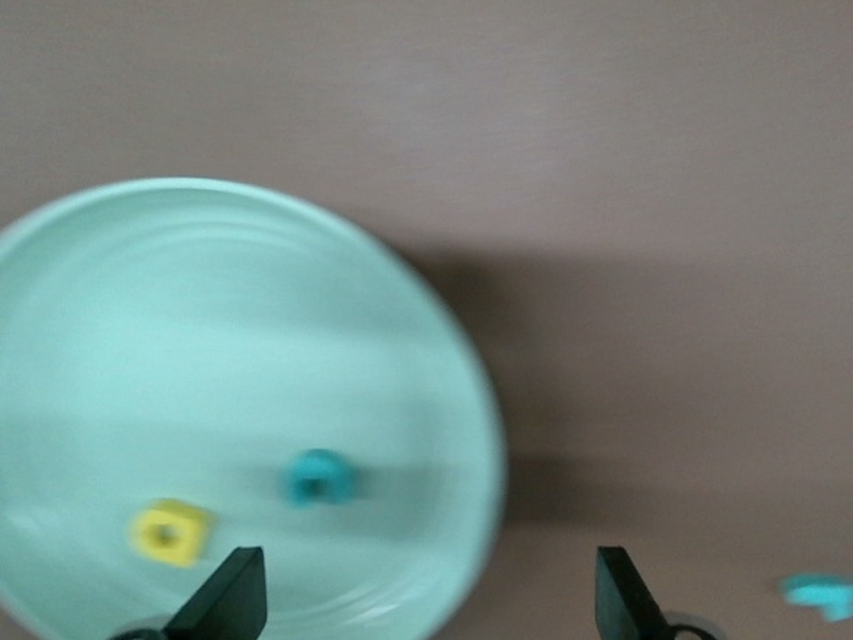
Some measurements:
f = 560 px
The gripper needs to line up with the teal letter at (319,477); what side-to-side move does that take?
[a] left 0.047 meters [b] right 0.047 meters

a

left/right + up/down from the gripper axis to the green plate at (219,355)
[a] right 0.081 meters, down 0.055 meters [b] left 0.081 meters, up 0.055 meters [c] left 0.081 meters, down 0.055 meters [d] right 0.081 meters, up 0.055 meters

b

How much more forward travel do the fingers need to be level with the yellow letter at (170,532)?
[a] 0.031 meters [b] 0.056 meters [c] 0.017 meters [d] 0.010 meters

b

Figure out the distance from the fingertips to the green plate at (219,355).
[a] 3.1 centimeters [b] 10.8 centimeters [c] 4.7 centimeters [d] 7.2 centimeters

b

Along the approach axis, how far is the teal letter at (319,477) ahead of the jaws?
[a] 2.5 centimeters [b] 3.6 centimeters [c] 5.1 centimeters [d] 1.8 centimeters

c

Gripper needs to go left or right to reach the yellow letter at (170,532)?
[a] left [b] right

a

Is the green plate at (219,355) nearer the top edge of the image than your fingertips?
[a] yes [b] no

a

